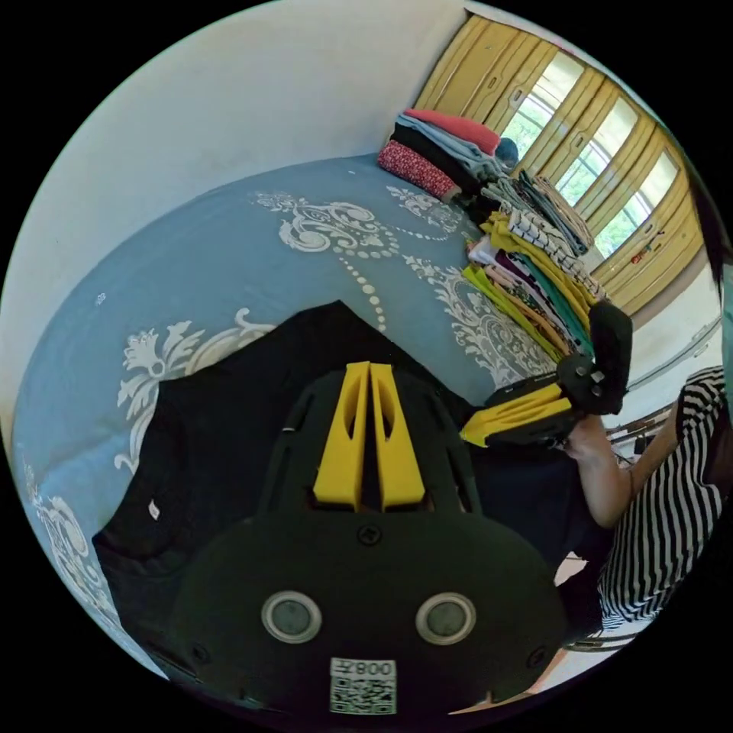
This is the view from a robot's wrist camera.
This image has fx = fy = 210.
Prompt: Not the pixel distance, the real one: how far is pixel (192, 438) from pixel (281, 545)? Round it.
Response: ~18 centimetres

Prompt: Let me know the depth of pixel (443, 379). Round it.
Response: ~28 centimetres

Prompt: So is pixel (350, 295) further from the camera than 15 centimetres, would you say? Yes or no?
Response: yes

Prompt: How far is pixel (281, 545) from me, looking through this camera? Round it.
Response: ~4 centimetres

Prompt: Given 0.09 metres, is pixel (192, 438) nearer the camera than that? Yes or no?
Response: no

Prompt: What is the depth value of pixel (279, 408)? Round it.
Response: ~19 centimetres

